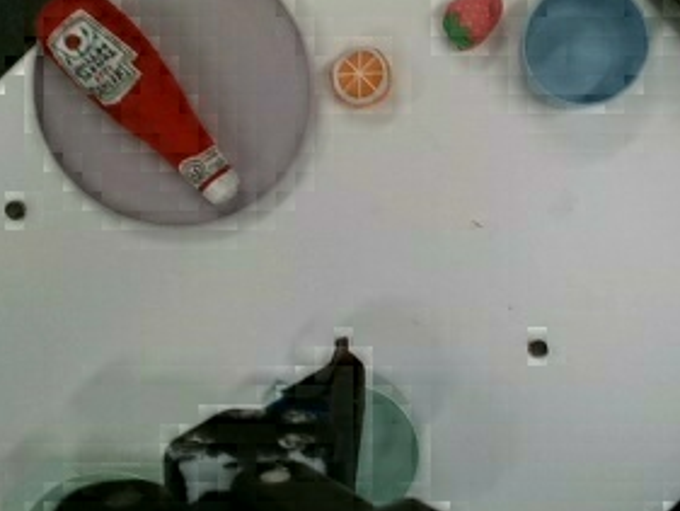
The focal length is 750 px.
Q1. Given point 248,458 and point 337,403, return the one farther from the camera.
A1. point 337,403

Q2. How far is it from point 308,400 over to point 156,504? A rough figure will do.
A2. roughly 4 centimetres

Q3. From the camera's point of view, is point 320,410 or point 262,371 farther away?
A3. point 262,371

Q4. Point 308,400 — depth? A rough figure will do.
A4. roughly 13 centimetres

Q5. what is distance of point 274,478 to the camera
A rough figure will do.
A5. roughly 10 centimetres

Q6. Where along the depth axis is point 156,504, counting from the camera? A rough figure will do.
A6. roughly 10 centimetres

